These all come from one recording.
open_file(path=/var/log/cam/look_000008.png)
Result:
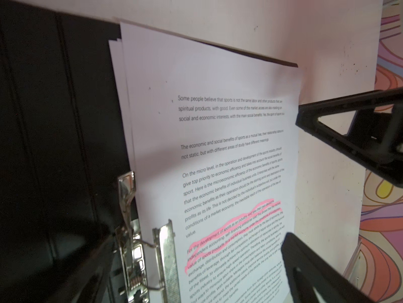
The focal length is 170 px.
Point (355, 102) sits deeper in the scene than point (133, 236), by 4 centimetres.
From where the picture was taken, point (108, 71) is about 9 centimetres away.
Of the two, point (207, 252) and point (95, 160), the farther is point (207, 252).
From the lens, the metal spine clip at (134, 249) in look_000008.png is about 11 centimetres away.
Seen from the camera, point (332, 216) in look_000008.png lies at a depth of 38 centimetres.
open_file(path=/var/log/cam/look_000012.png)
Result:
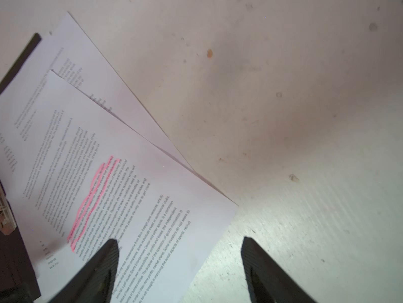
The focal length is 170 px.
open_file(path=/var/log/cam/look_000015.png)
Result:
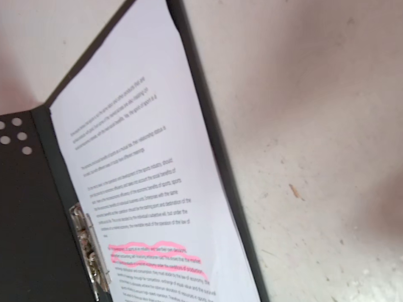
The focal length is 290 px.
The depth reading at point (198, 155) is 17 centimetres.
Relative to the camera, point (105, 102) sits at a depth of 23 centimetres.
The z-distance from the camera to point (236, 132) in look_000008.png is 16 centimetres.
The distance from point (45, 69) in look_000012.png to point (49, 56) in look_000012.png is 2 centimetres.
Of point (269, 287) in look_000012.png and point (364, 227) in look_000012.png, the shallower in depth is point (269, 287) in look_000012.png.
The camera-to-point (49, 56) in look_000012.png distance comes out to 22 centimetres.
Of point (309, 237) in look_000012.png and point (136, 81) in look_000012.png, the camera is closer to point (309, 237) in look_000012.png.
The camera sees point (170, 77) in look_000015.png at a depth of 17 centimetres.
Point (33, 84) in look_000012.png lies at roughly 22 centimetres from the camera.
